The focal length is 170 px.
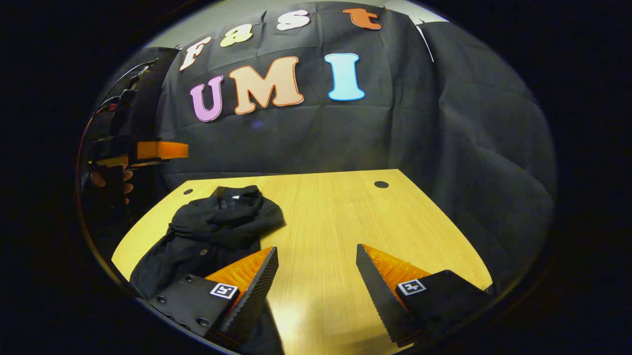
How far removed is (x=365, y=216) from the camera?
1.417 ft

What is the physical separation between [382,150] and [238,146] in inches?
29.89

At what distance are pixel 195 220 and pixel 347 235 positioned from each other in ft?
1.491

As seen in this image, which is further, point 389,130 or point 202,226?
point 389,130

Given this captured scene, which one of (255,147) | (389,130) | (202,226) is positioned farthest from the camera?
(255,147)

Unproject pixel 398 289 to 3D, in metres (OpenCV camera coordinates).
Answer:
(0.046, 0.067, 0.061)

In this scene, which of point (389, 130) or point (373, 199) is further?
point (389, 130)

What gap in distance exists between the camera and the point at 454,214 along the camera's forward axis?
670 mm

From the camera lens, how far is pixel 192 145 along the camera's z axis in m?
0.839

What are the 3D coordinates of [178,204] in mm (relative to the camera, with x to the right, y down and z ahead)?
(-602, 117, 531)

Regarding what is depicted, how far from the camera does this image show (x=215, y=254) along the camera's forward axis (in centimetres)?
30.3

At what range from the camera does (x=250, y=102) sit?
29.11 inches

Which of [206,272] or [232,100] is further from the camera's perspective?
[232,100]

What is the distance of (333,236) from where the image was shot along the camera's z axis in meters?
0.372

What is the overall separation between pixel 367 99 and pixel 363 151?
0.286m

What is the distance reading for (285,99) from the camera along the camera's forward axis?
726 mm

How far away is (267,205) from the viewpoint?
0.497 m

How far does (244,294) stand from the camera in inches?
2.48

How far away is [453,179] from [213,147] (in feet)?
4.524

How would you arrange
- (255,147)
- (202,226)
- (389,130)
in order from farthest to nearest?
(255,147), (389,130), (202,226)

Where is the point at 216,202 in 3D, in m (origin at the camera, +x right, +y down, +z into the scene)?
(-0.360, 0.095, 0.514)

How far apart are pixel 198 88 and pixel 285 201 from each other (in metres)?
0.981

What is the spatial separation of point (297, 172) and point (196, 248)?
2.115 feet
